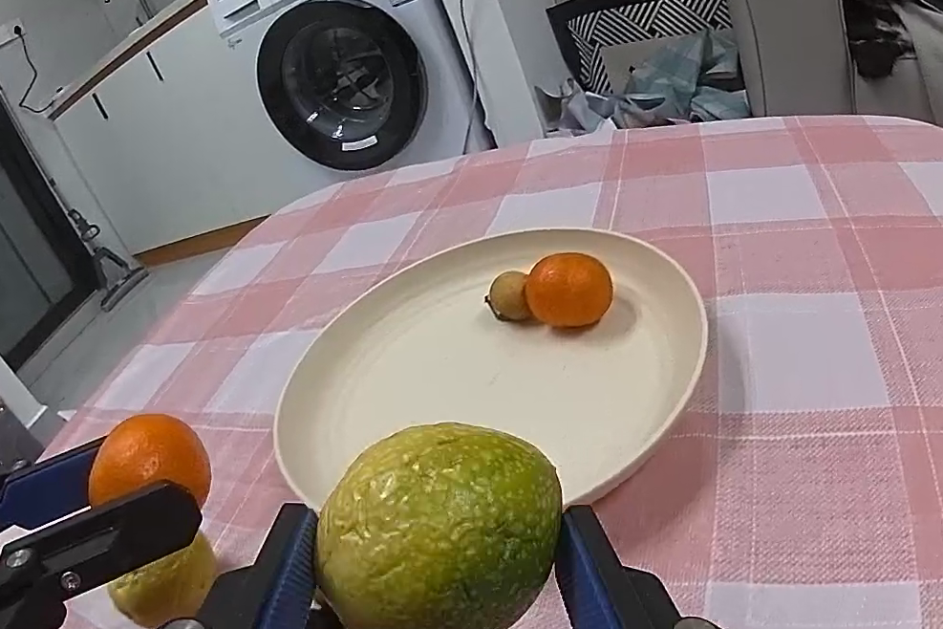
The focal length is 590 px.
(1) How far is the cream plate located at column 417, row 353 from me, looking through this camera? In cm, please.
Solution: 30.5
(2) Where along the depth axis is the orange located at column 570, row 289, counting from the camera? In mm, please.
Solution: 255
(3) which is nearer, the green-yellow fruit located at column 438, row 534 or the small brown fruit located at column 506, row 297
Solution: green-yellow fruit
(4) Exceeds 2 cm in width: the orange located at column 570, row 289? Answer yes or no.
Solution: Yes
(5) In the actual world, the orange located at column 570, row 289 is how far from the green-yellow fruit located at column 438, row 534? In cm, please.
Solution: 18.2
